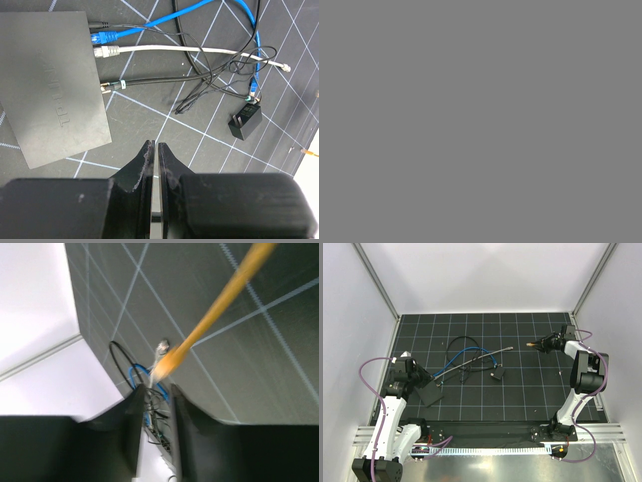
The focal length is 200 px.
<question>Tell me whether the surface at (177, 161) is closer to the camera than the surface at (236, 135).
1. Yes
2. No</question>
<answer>1.</answer>
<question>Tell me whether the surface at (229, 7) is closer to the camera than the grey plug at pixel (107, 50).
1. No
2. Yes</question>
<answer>1.</answer>
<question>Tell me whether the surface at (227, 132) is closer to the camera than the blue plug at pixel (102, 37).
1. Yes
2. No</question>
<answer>2.</answer>
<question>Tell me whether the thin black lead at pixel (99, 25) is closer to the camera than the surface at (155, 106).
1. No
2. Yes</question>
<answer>2.</answer>
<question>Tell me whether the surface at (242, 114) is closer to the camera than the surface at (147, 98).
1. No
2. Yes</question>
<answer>1.</answer>
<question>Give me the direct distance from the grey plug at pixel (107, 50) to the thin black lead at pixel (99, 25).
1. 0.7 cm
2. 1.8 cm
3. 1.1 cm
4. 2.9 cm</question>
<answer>4.</answer>
